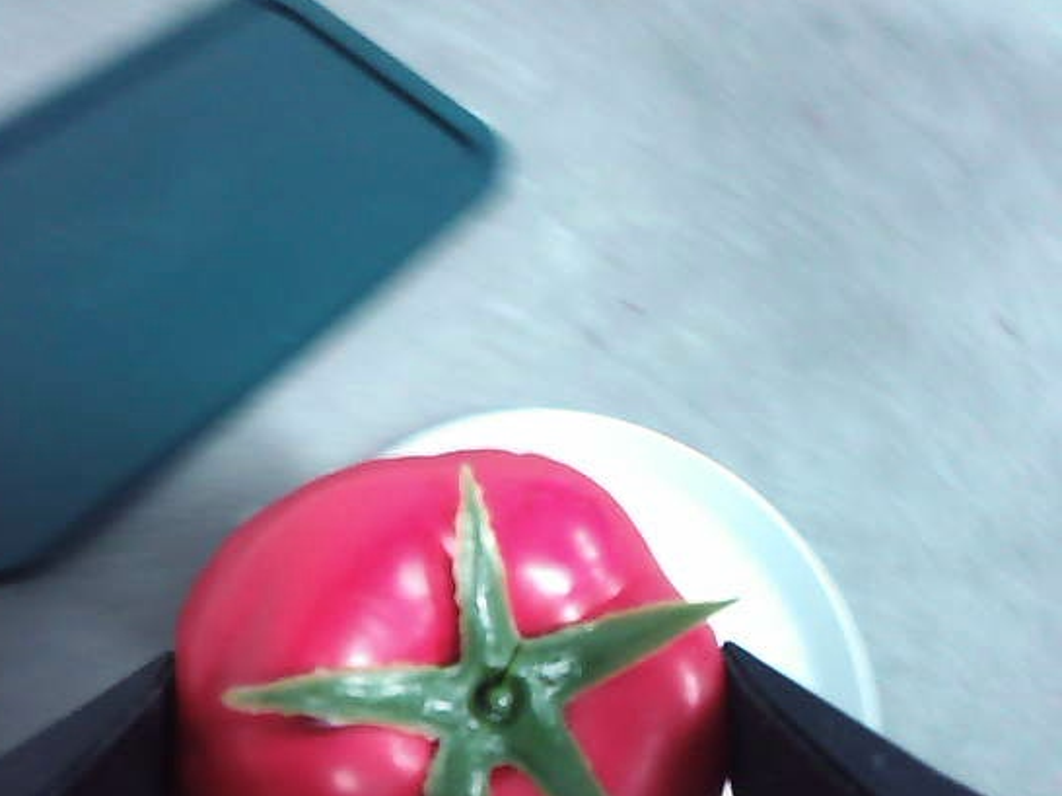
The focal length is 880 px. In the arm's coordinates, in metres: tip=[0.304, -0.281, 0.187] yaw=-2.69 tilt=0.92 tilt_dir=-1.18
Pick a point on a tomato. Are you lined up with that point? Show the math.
Tomato: at (450, 695)
Going straight down, the gripper lands at: (461, 672)
Error right in the image ≈ -0.003 m
Error up in the image ≈ -0.009 m
Image right, in the arm's axes = (cos(yaw), sin(yaw)) = (cos(-2.69), sin(-2.69)) = (-0.900, -0.436)
Image up, in the arm's axes = (-sin(yaw), cos(yaw)) = (0.436, -0.900)
Move = error right × image right + error up × image up = -0.003 × (-0.900, -0.436) + (-0.009) × (0.436, -0.900) = (-0.001, 0.009) m
Goal = tip + move = (0.304, -0.281) + (-0.001, 0.009) = (0.303, -0.272) m
Length of the move = √((-0.001)² + 0.009²) = 0.009 m
Lined up (within 0.02 m)? 0.009 < 0.02, so yes
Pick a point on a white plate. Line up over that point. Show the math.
White plate: at (790, 578)
Going straight down, the gripper lands at: (461, 672)
Error right in the image ≈ 0.124 m
Error up in the image ≈ 0.084 m
Image right, in the arm's axes = (cos(yaw), sin(yaw)) = (cos(-2.69), sin(-2.69)) = (-0.900, -0.436)
Image up, in the arm's axes = (-sin(yaw), cos(yaw)) = (0.436, -0.900)
Move = error right × image right + error up × image up = 0.124 × (-0.900, -0.436) + 0.084 × (0.436, -0.900) = (-0.075, -0.130) m
Goal = tip + move = (0.304, -0.281) + (-0.075, -0.130) = (0.229, -0.411) m
Length of the move = √((-0.075)² + (-0.130)²) = 0.150 m
Already lined up (within 0.02 m)? 0.150 ≥ 0.02, so no
